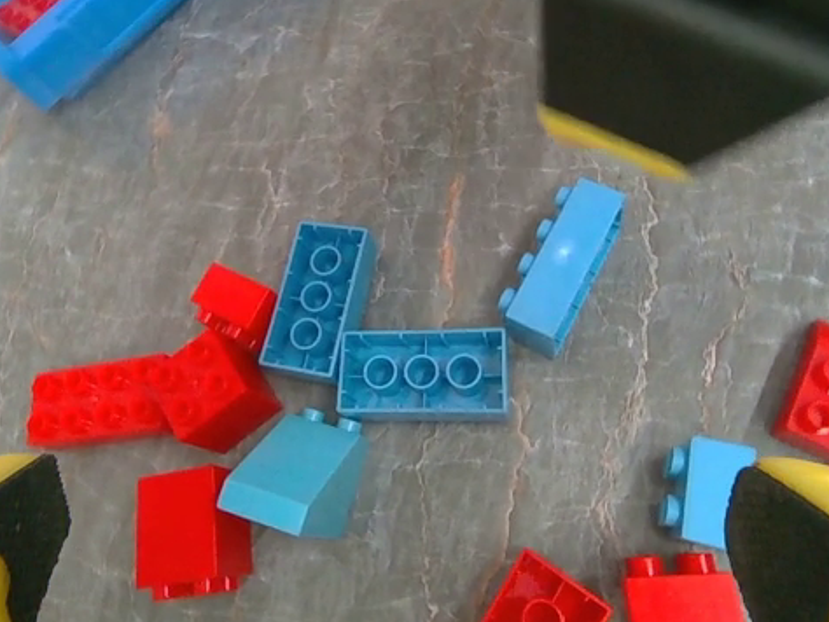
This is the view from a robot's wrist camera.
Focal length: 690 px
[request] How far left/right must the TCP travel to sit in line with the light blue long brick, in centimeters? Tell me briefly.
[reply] 6.2 cm to the right, approximately.
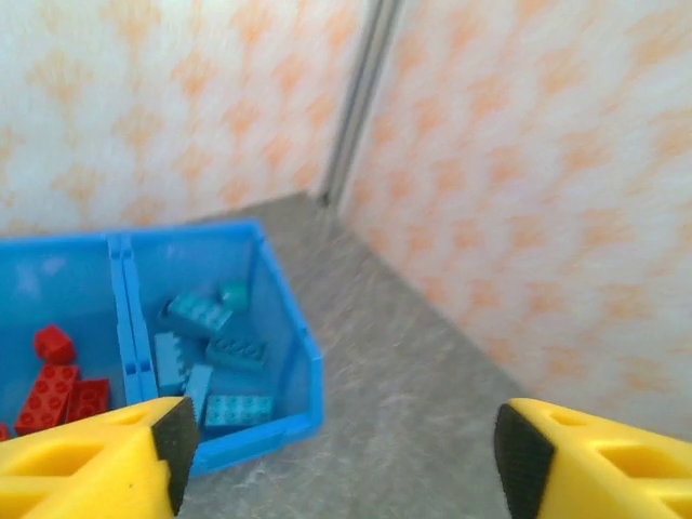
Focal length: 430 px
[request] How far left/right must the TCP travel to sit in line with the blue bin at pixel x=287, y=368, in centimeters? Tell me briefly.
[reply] 6.2 cm to the left, approximately.
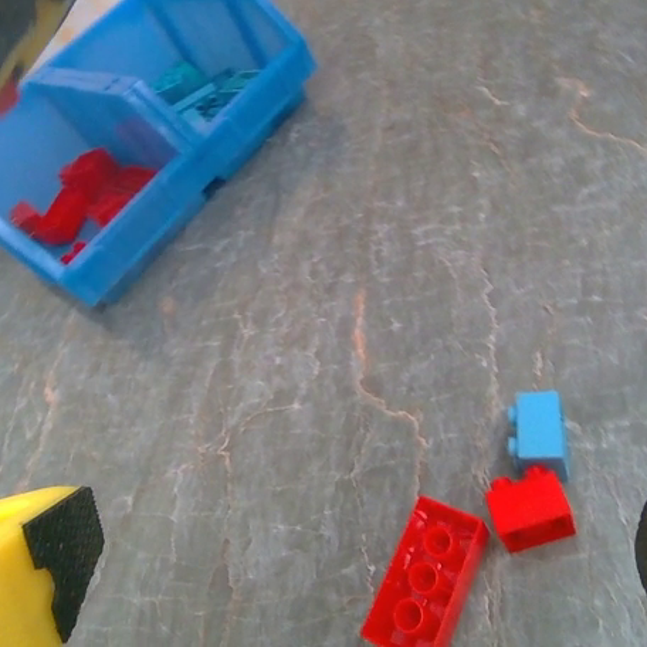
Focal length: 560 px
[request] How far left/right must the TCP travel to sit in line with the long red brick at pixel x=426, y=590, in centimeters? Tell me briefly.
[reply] 2.5 cm to the right, approximately.
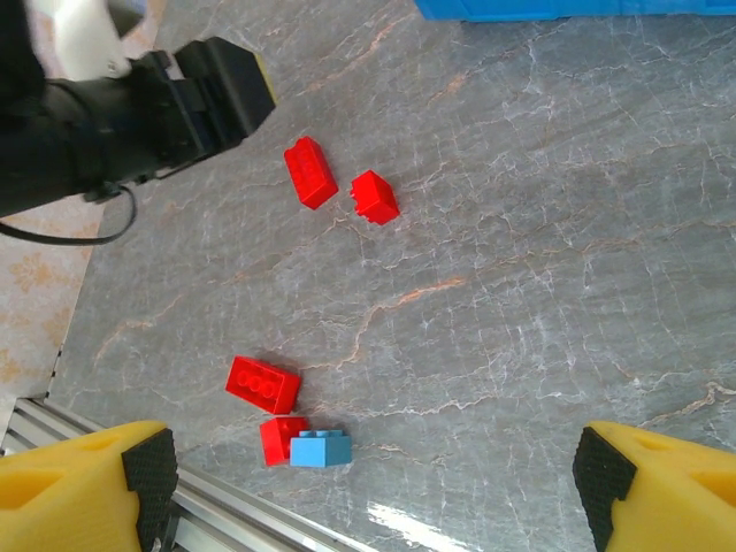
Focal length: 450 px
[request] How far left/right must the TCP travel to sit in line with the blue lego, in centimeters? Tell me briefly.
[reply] 3.6 cm to the left, approximately.
